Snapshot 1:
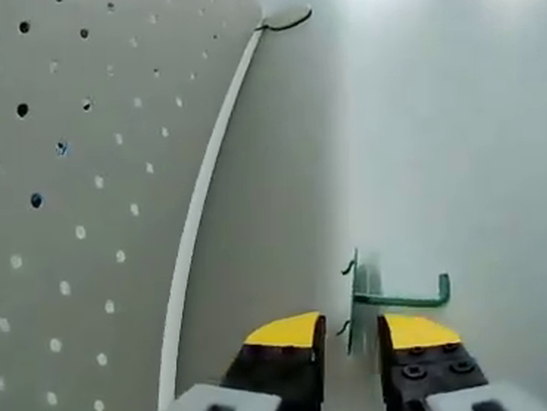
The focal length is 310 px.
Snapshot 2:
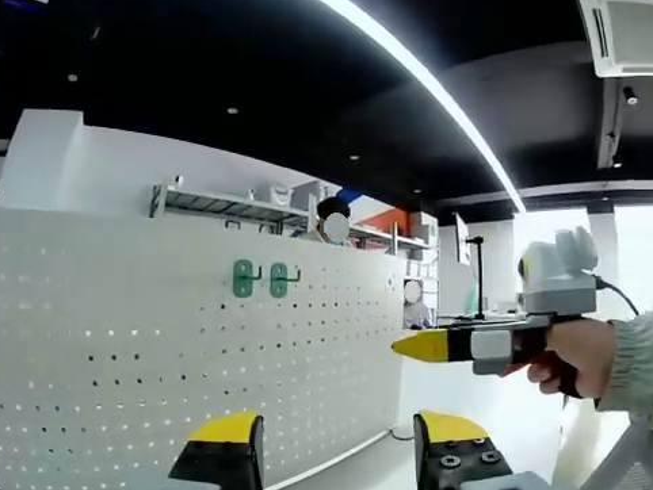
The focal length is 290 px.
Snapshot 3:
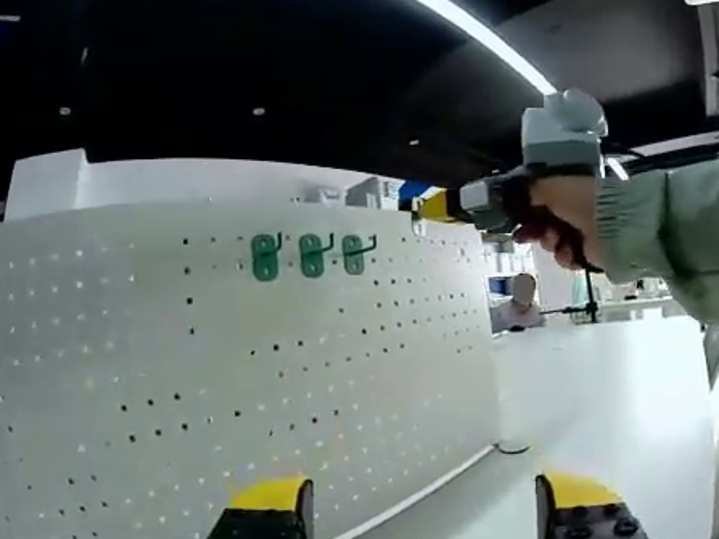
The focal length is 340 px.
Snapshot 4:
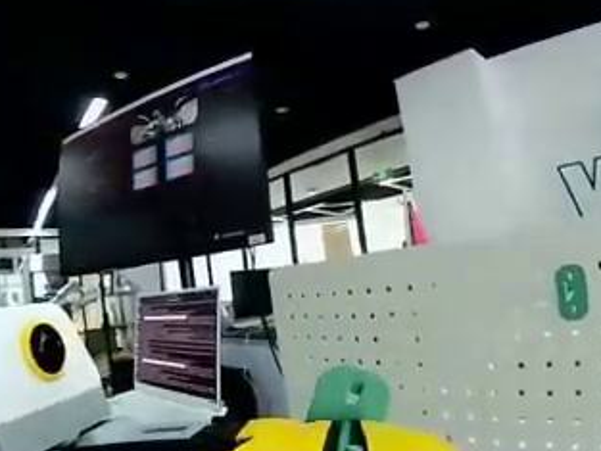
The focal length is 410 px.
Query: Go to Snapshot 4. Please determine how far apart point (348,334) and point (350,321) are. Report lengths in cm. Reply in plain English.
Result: Best guess: 1.6 cm.
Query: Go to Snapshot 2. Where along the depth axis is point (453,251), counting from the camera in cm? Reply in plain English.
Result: Approximately 505.8 cm.
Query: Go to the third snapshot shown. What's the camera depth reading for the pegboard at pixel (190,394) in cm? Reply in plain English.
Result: Its depth is about 25.1 cm.
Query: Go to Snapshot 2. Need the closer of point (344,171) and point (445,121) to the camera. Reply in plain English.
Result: The closer one is point (445,121).
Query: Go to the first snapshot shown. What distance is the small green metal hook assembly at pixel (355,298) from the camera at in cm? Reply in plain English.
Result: Estimated at 12.7 cm.
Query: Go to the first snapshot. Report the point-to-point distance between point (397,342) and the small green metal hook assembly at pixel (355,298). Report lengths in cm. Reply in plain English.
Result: Roughly 4.6 cm in a straight line.
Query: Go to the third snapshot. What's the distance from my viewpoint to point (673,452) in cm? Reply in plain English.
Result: About 25.3 cm.
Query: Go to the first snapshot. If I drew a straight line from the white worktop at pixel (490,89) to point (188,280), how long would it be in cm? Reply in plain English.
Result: It's about 21.8 cm.
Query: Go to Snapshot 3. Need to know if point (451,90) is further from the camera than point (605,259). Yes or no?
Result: yes
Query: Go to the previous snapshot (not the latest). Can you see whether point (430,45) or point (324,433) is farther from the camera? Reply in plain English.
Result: Looks like point (430,45).
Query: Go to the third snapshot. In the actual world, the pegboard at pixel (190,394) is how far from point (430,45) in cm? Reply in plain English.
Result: Somewhere around 270.2 cm.
